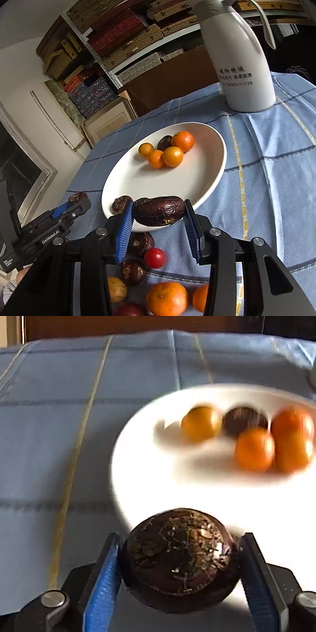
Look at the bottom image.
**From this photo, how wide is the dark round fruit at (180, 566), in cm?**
roughly 4.3 cm

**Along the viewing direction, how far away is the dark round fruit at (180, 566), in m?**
roughly 0.099 m

